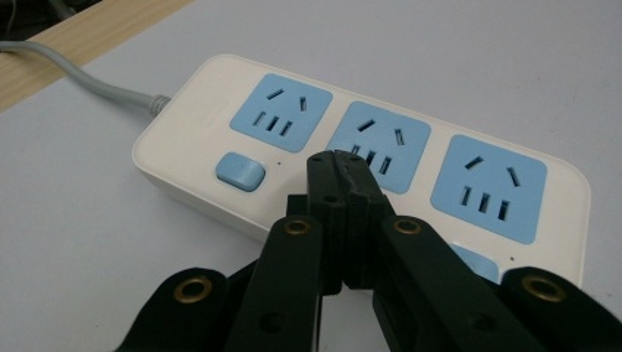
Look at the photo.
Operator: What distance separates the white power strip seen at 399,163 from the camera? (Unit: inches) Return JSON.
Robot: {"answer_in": 4.7}
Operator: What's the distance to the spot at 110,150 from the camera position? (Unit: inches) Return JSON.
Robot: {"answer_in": 6.6}
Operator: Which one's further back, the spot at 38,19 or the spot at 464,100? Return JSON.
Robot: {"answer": "spot at 38,19"}
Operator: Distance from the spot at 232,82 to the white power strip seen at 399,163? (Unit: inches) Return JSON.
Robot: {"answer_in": 3.3}
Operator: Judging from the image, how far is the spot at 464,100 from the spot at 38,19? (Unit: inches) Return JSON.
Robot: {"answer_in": 61.9}
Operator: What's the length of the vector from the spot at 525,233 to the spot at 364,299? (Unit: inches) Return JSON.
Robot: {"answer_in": 2.4}
